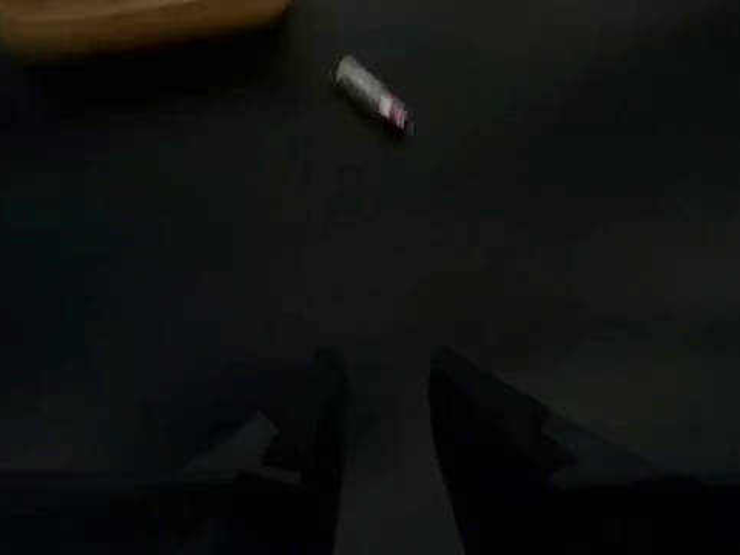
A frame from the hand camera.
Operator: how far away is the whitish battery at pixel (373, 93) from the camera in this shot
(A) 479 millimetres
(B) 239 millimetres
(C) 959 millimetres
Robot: B
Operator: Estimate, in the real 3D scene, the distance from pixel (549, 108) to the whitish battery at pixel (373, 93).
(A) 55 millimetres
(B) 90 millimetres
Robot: B
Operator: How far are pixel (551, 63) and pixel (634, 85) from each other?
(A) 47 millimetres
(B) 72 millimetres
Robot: A
